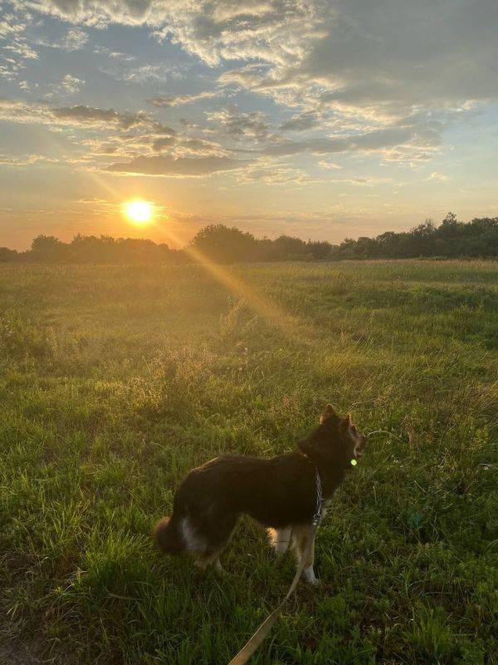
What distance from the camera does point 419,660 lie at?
2639mm

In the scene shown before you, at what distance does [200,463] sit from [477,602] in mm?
2907

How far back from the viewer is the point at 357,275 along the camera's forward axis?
21.5 m

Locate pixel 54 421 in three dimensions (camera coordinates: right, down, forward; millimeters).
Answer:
(-2803, 1273, 5621)

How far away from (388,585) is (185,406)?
3627 mm

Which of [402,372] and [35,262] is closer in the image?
[402,372]

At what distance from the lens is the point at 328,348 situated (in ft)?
29.3

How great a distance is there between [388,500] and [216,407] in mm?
2823

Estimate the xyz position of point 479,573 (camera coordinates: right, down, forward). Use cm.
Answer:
(190, 199, 321)

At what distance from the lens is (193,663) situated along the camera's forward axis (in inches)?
101

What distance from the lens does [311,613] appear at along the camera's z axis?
2953 mm

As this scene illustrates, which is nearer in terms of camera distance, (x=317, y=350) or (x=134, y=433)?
(x=134, y=433)

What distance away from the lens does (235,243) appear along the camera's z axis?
67.1 m

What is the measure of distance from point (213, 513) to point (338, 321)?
9.60m

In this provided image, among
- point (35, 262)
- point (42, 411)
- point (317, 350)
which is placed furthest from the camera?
point (35, 262)

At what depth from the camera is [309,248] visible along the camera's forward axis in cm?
6762

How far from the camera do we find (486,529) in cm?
373

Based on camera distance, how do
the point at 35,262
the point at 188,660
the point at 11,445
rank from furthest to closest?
the point at 35,262 → the point at 11,445 → the point at 188,660

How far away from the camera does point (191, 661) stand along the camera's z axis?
2521 mm

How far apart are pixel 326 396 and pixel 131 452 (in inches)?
122

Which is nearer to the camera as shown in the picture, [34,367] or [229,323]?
[34,367]

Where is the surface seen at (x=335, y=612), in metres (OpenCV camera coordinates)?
(0.64, 2.07, 2.90)

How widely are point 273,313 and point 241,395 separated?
7.21m
